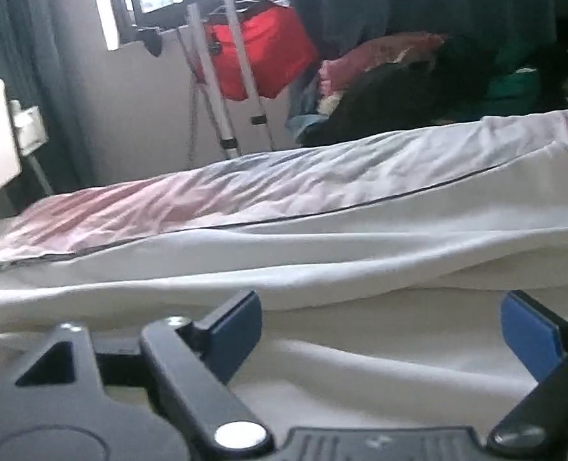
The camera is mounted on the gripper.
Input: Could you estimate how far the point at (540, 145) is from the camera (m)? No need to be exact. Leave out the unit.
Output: 0.56
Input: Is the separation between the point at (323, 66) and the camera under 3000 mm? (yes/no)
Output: yes
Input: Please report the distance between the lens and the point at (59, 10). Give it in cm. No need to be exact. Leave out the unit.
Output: 177
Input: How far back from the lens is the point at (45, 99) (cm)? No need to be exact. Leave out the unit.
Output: 189
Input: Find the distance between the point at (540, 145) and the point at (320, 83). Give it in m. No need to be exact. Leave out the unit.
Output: 1.04
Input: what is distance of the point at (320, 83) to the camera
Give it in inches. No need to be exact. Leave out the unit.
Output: 59
